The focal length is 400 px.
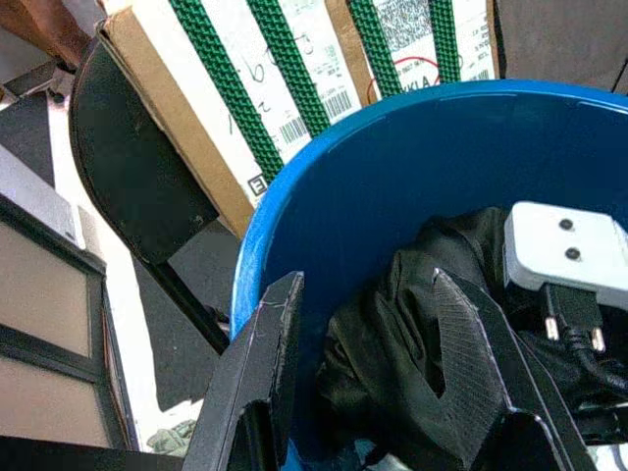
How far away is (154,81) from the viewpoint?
0.691 ft

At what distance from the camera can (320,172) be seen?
0.233 m

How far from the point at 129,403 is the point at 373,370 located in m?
0.755

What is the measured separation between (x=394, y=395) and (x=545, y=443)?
20.0 cm

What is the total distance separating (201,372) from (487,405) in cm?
85.0

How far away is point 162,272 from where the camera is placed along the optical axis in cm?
37.1

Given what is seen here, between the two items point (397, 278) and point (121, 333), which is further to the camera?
point (121, 333)

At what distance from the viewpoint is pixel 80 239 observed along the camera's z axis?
0.992m

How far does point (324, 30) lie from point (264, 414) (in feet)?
0.731

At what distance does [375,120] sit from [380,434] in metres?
0.212

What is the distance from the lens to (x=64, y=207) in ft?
3.293

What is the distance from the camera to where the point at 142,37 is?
201 millimetres

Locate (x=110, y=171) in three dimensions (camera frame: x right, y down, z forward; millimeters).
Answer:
(-166, -51, 316)

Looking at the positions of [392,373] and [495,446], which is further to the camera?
[392,373]

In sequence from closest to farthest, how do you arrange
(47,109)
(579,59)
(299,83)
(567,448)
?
1. (567,448)
2. (299,83)
3. (579,59)
4. (47,109)

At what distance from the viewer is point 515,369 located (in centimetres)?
7.0

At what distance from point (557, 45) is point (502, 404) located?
685 mm

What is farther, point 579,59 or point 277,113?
point 579,59

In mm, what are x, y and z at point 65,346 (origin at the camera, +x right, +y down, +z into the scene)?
(-518, 228, 809)

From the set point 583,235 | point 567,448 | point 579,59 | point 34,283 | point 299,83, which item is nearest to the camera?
point 567,448

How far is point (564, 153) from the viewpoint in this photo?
0.898 feet

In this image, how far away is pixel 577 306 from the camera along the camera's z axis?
167mm

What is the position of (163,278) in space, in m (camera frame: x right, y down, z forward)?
(-0.145, 0.040, 0.373)
